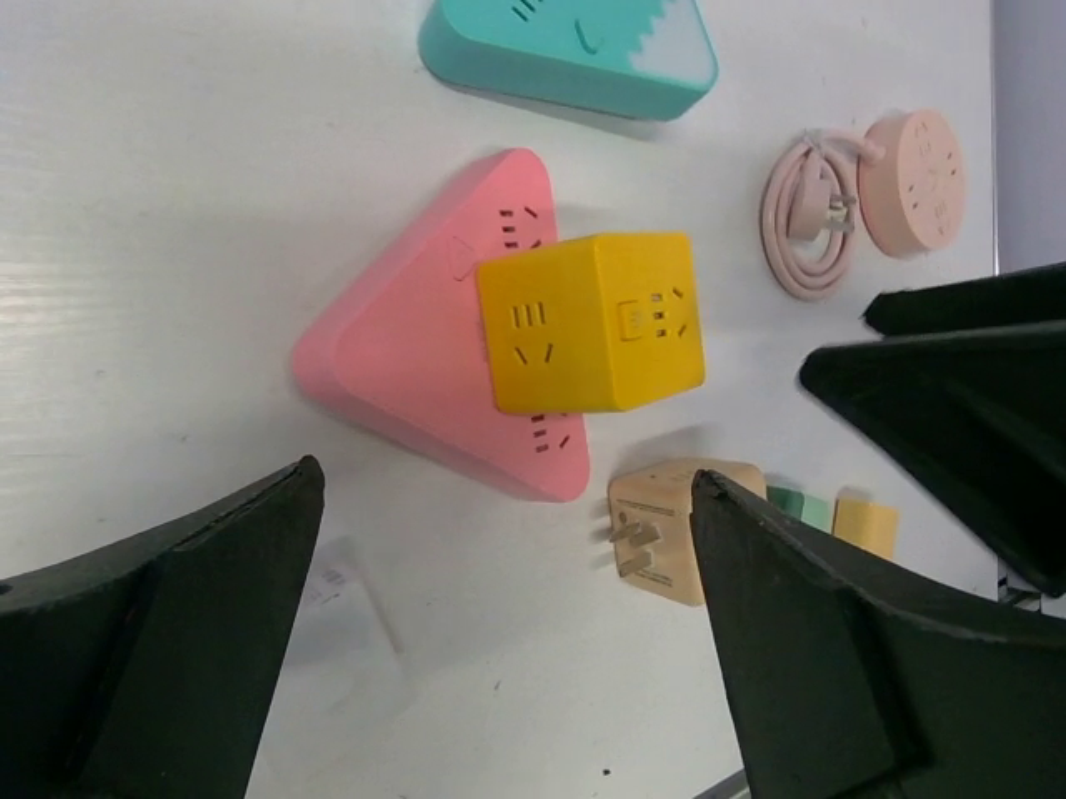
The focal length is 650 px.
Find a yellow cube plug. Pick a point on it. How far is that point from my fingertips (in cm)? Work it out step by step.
Where the fingertips would meet: at (504, 481), depth: about 14.9 cm
Yellow cube plug: at (592, 325), depth: about 21.3 cm
Forward = object depth - fingertip depth = 21.3 - 14.9 = 6.4 cm
Right of the fingertips: about 2.6 cm
Down from the fingertips: about -4.3 cm
Distance = sqrt(forward^2 + right^2 + down^2) = sqrt(6.4^2 + 2.6^2 + (-4.3)^2) = 8.1 cm
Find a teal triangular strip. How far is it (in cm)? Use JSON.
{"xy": [567, 50], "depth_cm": 26.8}
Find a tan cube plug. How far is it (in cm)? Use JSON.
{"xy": [675, 530], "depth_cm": 29.8}
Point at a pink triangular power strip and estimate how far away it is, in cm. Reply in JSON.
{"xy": [402, 357], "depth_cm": 22.3}
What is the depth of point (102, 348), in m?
0.214
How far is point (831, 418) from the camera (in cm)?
44.9
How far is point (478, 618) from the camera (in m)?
0.296
